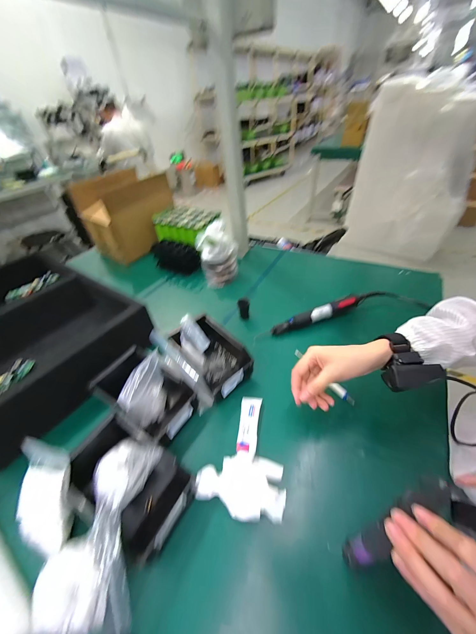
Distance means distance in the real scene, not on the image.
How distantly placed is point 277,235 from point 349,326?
243.8 centimetres

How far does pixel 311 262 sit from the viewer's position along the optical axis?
0.801 m

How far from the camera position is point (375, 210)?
6.032ft

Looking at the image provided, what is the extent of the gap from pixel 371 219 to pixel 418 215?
37.3 centimetres

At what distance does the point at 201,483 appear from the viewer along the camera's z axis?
34.4 cm

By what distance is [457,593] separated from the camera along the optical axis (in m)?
0.187

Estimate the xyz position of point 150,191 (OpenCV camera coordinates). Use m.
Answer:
(-0.330, -0.476, 0.891)

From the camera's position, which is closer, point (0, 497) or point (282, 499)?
point (282, 499)

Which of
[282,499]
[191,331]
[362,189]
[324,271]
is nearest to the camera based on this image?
[282,499]

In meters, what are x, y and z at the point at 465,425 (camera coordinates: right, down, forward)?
(0.400, 0.190, 0.412)

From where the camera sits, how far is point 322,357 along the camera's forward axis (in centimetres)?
35.5

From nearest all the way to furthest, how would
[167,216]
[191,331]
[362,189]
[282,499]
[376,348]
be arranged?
[282,499], [376,348], [191,331], [167,216], [362,189]

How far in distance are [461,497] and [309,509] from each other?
21.1 cm

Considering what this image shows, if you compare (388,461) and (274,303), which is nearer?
(388,461)

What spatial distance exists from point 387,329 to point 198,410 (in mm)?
465

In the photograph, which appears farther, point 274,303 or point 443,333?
point 274,303

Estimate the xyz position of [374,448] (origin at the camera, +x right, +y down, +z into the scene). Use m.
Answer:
(0.219, 0.211, 0.378)

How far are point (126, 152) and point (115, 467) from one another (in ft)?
8.452

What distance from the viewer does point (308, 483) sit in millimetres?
348

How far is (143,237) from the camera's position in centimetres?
89.4

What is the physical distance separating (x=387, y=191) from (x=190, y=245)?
172.7cm

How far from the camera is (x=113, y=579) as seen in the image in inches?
9.91

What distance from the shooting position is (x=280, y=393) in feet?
1.542
